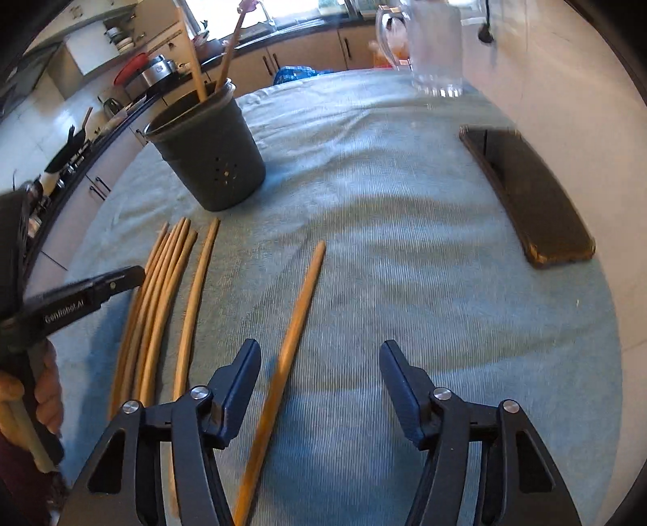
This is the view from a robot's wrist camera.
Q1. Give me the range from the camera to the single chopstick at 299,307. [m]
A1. About 0.14m

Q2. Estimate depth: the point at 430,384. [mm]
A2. About 82mm

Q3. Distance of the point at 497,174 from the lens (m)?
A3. About 0.15m

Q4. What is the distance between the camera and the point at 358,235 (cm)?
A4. About 16cm

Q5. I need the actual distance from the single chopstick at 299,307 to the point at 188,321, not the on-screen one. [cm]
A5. About 8cm

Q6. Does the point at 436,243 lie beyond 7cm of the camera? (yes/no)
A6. Yes

